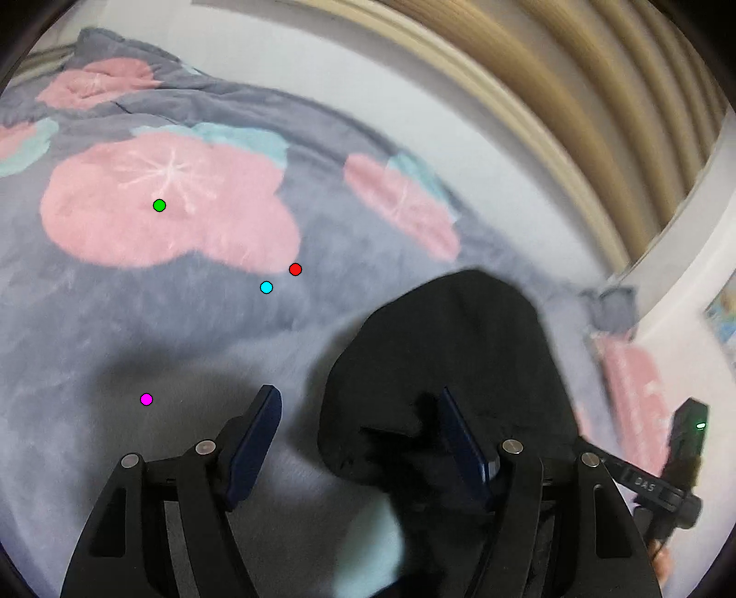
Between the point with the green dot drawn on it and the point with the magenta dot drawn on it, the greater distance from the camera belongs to the point with the green dot drawn on it.
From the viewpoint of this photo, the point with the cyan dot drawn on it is 18.0 cm away.
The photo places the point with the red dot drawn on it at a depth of 20.6 cm.
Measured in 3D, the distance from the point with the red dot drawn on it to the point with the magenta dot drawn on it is 13.8 cm.
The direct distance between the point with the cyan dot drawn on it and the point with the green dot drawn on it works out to 10.4 cm.
